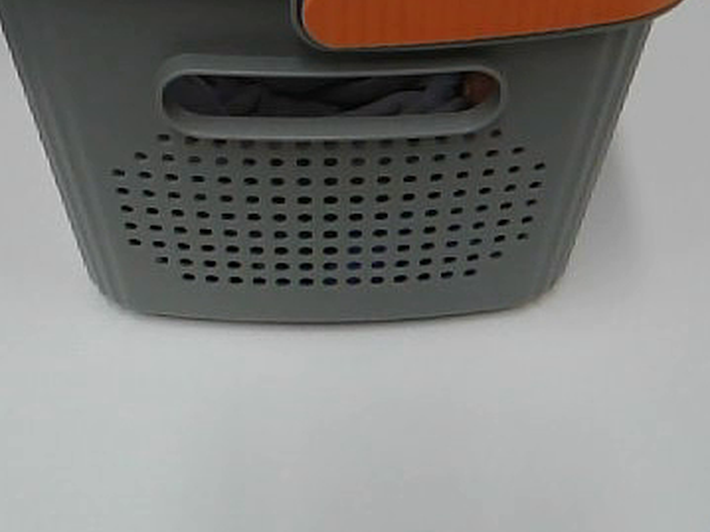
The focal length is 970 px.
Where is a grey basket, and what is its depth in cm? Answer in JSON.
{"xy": [443, 214], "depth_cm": 39.0}
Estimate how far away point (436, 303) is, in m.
0.436
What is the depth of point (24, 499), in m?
0.390
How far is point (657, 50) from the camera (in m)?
0.592
